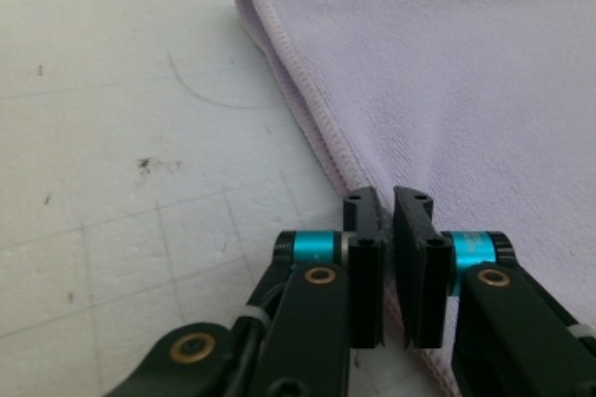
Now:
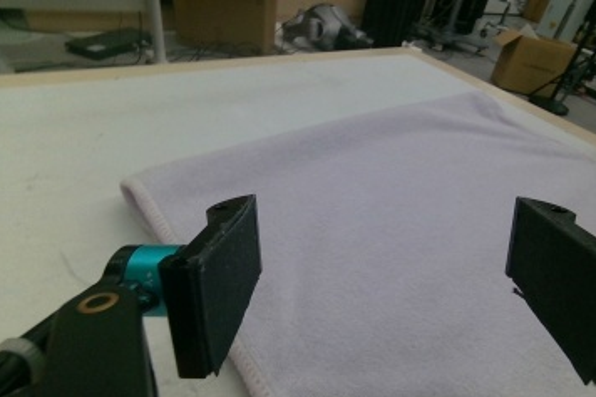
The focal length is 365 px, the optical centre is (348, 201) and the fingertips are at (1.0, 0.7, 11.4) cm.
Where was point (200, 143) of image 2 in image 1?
out of view
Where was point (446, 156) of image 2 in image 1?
out of view
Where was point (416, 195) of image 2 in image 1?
[588, 74]
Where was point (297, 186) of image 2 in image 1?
[440, 31]
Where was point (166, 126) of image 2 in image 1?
out of view
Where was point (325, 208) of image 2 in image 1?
[473, 65]
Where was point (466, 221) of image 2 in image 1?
out of view
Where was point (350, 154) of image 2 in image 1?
[507, 10]
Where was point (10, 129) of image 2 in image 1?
out of view
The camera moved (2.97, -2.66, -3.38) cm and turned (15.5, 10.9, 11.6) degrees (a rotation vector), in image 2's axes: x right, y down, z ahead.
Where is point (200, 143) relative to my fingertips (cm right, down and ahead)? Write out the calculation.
Match in image 1: out of view, so can't triangulate
Depth: about 26.2 cm
Right of the camera = (x - centre x) * depth / focal length = (200 - 348) * 26.2 / 365 = -10.6 cm
Down from the camera = (y - centre y) * depth / focal length = (143 - 201) * 26.2 / 365 = -4.2 cm
Offset = (right, down, depth) - fingertips = (-10.6, -4.2, 26.2) - (1.0, 0.7, 11.4) = (-11.6, -4.9, 14.8) cm
Is that point where the fingertips would close? no
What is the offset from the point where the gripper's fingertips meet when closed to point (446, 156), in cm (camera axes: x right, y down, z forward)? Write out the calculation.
Match in image 1: out of view, so can't triangulate
Depth: about 31.7 cm
Right of the camera = (x - centre x) * depth / focal length = (446 - 348) * 31.7 / 365 = 8.5 cm
Down from the camera = (y - centre y) * depth / focal length = (156 - 201) * 31.7 / 365 = -3.9 cm
Offset = (right, down, depth) - fingertips = (8.5, -3.9, 31.7) - (1.0, 0.7, 11.4) = (7.5, -4.6, 20.3) cm
Is that point where the fingertips would close? no
